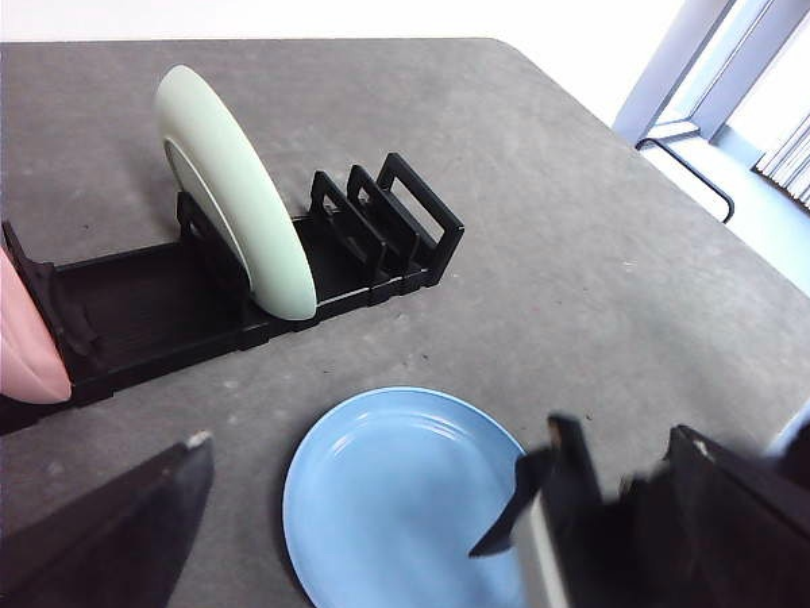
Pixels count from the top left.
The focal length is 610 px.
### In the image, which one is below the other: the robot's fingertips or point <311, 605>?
point <311, 605>

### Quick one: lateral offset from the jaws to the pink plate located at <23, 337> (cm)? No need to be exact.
left 27cm

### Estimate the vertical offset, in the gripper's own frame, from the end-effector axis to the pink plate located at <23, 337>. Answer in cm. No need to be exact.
down 9cm

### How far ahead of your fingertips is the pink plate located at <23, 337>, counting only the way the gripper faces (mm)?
251mm

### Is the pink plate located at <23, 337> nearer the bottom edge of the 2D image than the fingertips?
no

